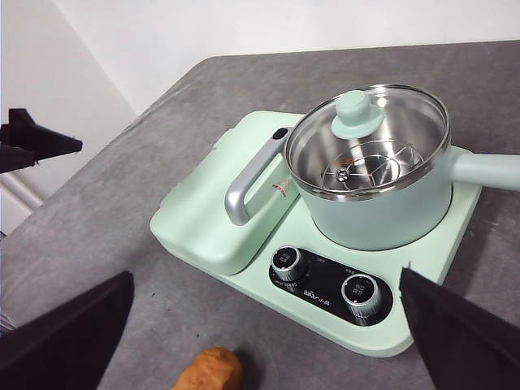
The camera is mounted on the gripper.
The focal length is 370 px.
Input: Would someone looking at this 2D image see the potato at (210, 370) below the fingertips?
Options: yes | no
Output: yes
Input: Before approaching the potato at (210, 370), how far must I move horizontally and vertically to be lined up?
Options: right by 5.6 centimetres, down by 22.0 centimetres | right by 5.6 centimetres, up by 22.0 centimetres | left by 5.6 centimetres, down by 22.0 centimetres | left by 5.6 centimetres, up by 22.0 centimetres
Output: left by 5.6 centimetres, down by 22.0 centimetres
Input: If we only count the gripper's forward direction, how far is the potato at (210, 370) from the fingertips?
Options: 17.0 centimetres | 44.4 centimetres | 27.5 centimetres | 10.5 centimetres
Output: 17.0 centimetres
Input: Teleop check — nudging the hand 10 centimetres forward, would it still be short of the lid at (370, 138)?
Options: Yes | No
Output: Yes
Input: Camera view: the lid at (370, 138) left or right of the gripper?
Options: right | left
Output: right
